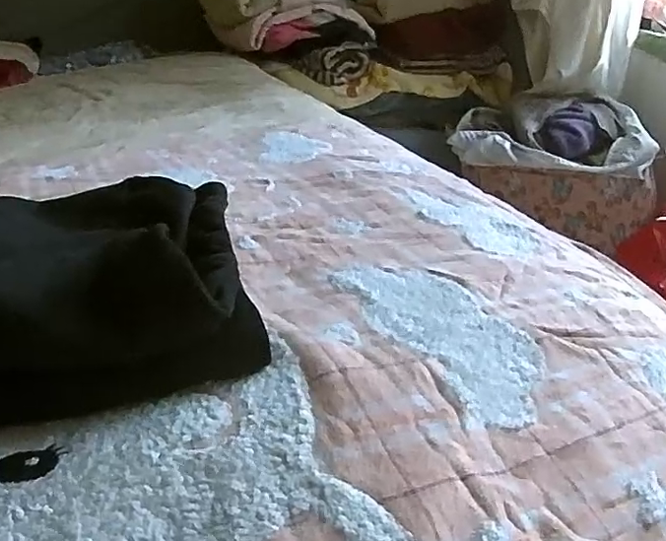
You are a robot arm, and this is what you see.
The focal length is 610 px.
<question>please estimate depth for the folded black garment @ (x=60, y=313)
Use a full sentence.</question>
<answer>The estimated depth of the folded black garment @ (x=60, y=313) from the camera is 0.241 metres.</answer>
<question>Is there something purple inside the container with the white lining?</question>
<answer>Yes, a purple bundle.</answer>
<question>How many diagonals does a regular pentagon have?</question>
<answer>A regular pentagon has five diagonals.</answer>
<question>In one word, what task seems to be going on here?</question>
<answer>Folding</answer>
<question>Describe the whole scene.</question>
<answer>A black piece of clothing lies folded on a bed covered with a pinkish-orange and white patterned spread. Behind the bed are piles of folded fabrics, and to the right is a patterned container with a white lining. Daylight comes in from the right, near a pale curtain.</answer>
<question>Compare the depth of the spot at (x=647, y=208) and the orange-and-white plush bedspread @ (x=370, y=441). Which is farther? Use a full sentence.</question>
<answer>In terms of distance to the camera, between the spot at (x=647, y=208) and the orange-and-white plush bedspread @ (x=370, y=441) the larger belongs to the spot at (x=647, y=208).</answer>
